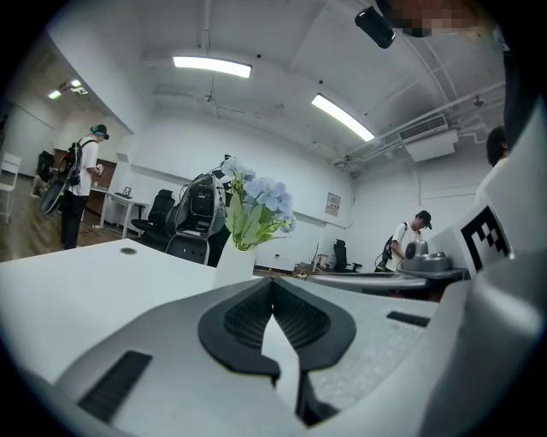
[request] What's the distance from my viewpoint to the spot at <268, 100>? No need to be exact.
[reply] 7 feet
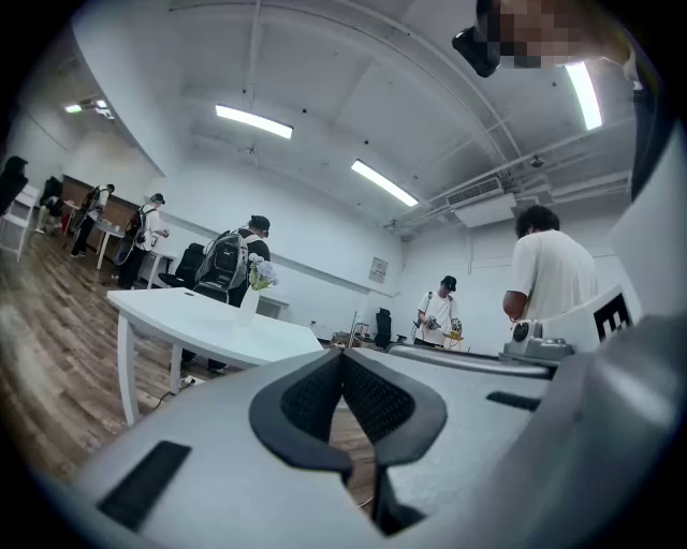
[request] What's the distance from my viewpoint to the spot at <301, 208>? No need to be exact.
[reply] 11 feet
